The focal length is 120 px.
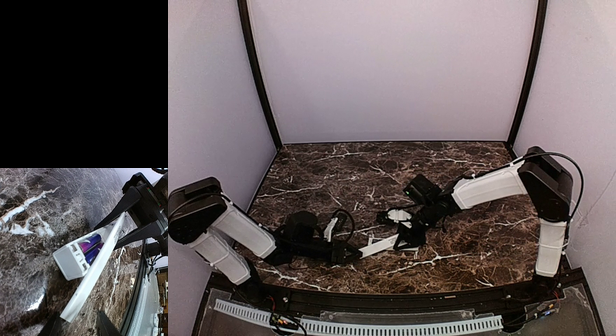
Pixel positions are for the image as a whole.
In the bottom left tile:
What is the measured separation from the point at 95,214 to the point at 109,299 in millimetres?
138

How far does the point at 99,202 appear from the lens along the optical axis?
0.728 feet

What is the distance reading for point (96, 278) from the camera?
4.51 inches

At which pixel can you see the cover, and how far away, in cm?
(96, 273), 11.2 cm

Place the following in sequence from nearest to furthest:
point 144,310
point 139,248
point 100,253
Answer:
point 100,253 → point 144,310 → point 139,248

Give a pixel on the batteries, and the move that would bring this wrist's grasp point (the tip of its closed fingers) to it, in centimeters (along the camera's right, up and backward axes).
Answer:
(91,246), offset (1.1, 5.9, -2.5)

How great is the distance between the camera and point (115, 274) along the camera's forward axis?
20.3 cm

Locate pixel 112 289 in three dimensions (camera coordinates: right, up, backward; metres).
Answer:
(0.045, -0.060, -0.182)

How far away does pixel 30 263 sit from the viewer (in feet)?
0.29

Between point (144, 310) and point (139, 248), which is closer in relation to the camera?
point (144, 310)

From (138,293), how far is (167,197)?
0.896ft

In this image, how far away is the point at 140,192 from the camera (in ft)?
0.43

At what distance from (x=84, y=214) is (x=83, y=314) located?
5.13 inches

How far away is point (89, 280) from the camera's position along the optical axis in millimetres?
101

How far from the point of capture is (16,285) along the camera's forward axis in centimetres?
7.5

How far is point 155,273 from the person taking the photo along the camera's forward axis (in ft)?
2.25

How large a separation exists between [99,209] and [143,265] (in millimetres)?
301

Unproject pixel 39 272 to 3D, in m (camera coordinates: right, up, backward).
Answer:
(-0.036, -0.017, -0.093)

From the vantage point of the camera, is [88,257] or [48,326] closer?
[48,326]
